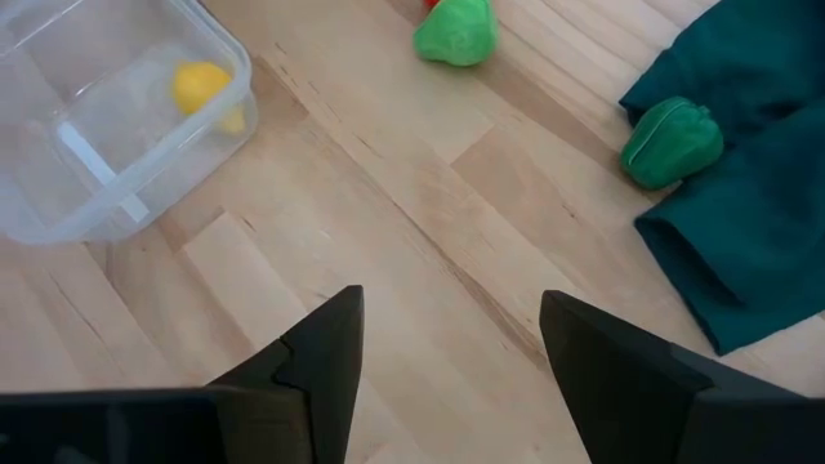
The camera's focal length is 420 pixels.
Is the dark green cloth at (761, 168) beyond where the jaws end up after a 70 mm advance along their pointing direction?
Options: Yes | No
Answer:
Yes
Is the tupperware at (103, 142) beyond where the jaws end up after a 500 mm advance along their pointing direction?
Options: No | Yes
Answer:
No
In this picture, the dark green cloth at (761, 168) is left of the gripper or right?
Options: left | right
Answer:
right
From the gripper's perspective, how far above or below its aim is the dark green cloth at (761, 168)?
Answer:
Up 6 mm
How far left or right of the fingertips is the tupperware at (103, 142)?
Options: left 248 mm | right 248 mm
Answer:
left 248 mm
